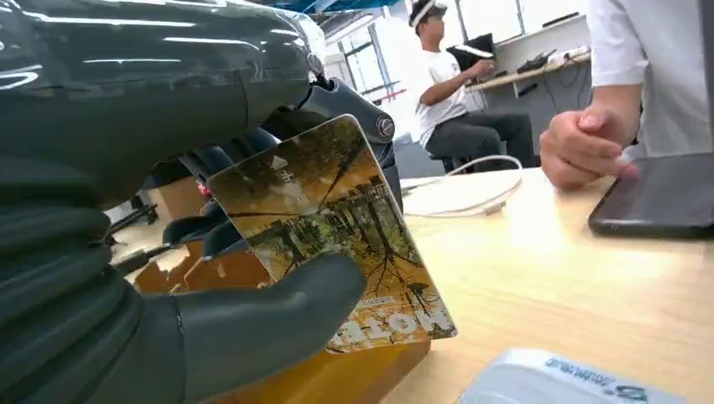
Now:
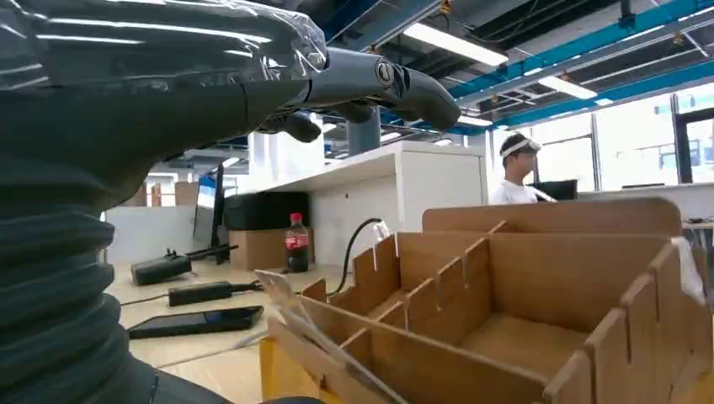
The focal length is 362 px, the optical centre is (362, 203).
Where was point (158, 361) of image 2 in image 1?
hidden
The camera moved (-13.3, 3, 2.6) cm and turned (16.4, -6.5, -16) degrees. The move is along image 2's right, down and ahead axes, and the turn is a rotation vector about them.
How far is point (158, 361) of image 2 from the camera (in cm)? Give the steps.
Same point in image 1: hidden, so can't triangulate
Estimated depth ≈ 36.9 cm
